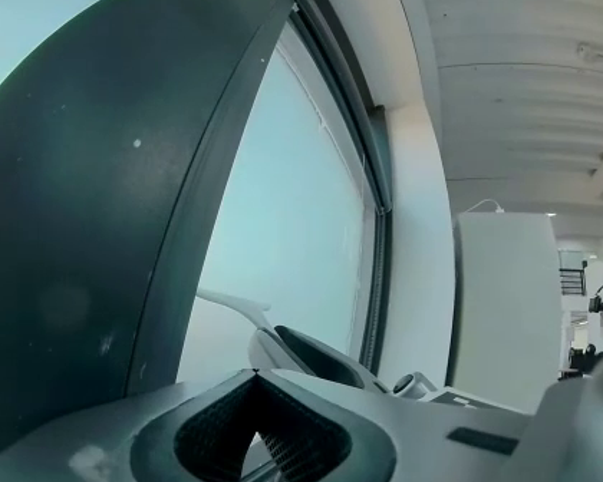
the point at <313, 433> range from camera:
6 centimetres.
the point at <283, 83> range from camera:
41 centimetres.
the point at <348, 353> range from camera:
75 centimetres.
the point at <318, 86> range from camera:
48 centimetres.
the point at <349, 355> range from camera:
75 centimetres.
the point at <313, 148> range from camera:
51 centimetres.
